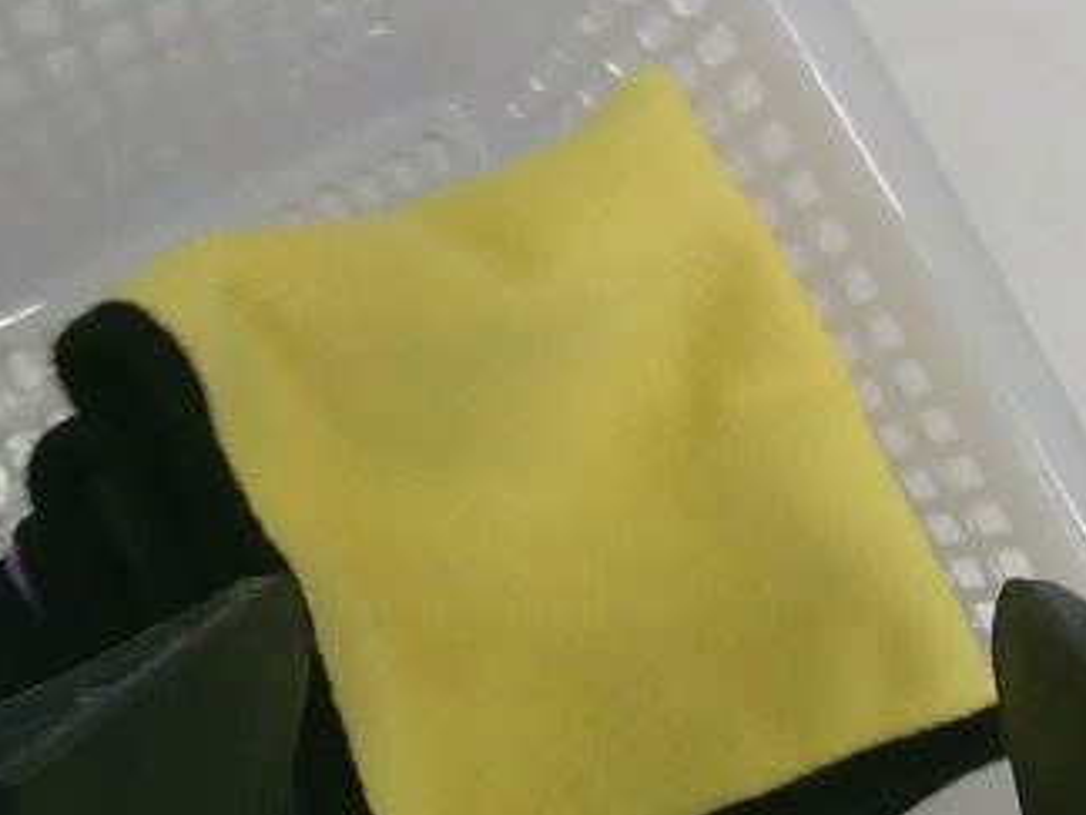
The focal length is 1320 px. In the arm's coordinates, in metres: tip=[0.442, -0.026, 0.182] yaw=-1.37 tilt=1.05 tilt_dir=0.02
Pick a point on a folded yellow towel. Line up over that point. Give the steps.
Folded yellow towel: at (574, 474)
Spot straight below the gripper: (511, 614)
Error right in the picture ~ 0.011 m
Error up in the picture ~ 0.025 m
Picture right, in the arm's axes = (cos(yaw), sin(yaw)) = (cos(-1.37), sin(-1.37)) = (0.199, -0.980)
Picture up, in the arm's axes = (-sin(yaw), cos(yaw)) = (0.980, 0.199)
Move = error right * picture right + error up * picture up = 0.011 * (0.199, -0.980) + 0.025 * (0.980, 0.199) = (0.027, -0.006) m
Target = tip + move = (0.442, -0.026) + (0.027, -0.006) = (0.469, -0.032) m
Distance to move = sqrt(0.027**2 + (-0.006)**2) = 0.028 m
Lined up before moving (within 0.02 m)? 0.028 >= 0.02, so no
